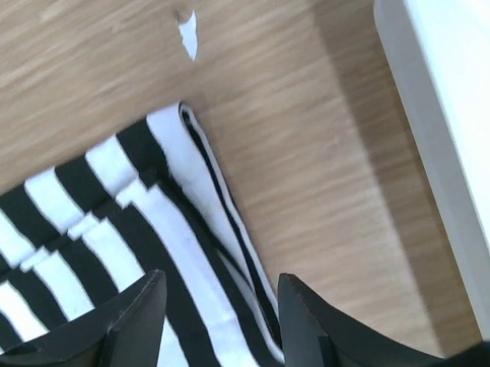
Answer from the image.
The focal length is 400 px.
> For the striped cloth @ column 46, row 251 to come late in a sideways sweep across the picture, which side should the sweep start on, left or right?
right
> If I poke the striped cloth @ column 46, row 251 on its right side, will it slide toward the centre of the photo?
no
